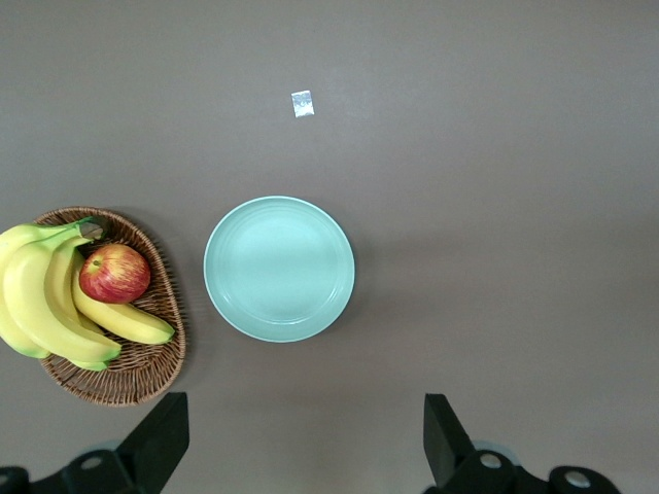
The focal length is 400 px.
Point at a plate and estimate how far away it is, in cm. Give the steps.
Position in the image: (279, 268)
Edge pixels: (203, 269), (354, 269)
Size in the image = 354 - 203 = 151 px
True size ≈ 19.9 cm
Depth = focal length * true size / size in the image = 400 * 19.9 / 151 = 52.7 cm
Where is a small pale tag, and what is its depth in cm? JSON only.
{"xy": [304, 103], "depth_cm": 50.3}
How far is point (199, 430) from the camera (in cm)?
60.0
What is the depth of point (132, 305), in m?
0.534
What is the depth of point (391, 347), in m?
0.571
